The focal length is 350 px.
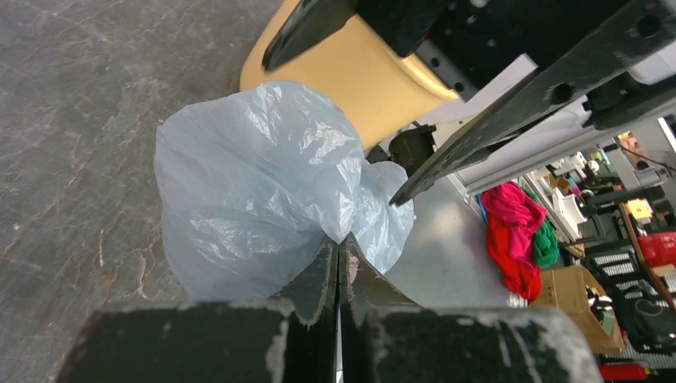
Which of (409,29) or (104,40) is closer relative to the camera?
(409,29)

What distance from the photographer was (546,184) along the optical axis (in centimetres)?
135.2

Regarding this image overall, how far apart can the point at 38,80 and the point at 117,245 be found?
173 millimetres

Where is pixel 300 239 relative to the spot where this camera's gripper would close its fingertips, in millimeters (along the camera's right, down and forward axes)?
(-15, 1, -8)

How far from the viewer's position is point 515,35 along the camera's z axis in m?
0.16

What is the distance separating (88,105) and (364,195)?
33.4 cm

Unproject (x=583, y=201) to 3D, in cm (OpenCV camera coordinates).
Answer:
(93.0, 3.4, 132.5)

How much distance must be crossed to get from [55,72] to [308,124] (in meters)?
0.34

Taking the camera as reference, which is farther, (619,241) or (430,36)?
(619,241)

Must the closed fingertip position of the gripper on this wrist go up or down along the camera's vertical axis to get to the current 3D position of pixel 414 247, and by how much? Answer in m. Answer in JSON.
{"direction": "down", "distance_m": 0.081}

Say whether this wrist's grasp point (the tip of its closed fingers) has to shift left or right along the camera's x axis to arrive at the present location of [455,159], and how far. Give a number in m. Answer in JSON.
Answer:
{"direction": "right", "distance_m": 0.051}

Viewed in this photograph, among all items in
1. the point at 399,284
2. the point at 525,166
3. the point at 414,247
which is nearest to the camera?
the point at 399,284

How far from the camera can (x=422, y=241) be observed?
2.148 ft

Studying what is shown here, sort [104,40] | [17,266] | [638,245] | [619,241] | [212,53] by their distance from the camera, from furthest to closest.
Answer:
[619,241], [638,245], [212,53], [104,40], [17,266]

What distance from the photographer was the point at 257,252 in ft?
0.46

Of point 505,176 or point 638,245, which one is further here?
point 638,245

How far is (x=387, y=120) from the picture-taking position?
400 mm

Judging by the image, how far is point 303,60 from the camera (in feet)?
1.22

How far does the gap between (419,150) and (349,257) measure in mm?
412

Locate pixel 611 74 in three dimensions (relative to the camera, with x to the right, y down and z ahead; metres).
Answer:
(0.106, -0.047, 0.134)

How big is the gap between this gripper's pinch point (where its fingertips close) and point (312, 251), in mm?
14

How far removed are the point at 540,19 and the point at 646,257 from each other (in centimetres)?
383.9

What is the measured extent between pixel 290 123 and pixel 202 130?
3.4 centimetres

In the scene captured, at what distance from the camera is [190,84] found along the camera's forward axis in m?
0.43

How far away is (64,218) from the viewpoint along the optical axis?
294mm

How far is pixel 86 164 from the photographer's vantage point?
1.050 feet

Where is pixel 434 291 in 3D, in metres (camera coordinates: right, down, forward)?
(0.164, 0.178, 0.618)
